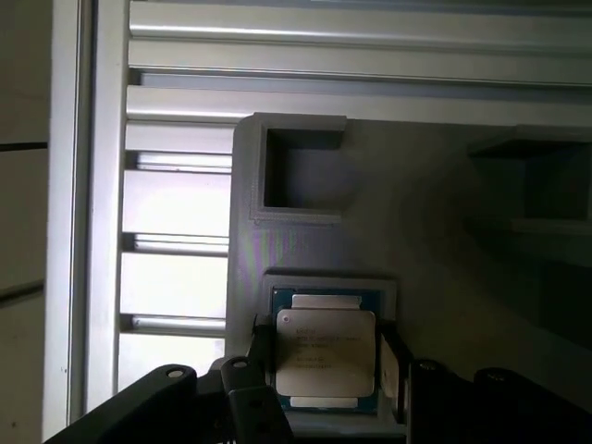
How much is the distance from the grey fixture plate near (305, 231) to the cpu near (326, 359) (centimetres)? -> about 5.6 cm
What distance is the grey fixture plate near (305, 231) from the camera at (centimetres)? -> about 16.7 cm
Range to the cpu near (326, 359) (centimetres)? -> about 15.3 cm
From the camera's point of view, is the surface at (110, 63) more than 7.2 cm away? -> yes
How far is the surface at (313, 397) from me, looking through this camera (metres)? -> about 0.155 m
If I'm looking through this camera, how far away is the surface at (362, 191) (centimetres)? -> about 16.7 cm
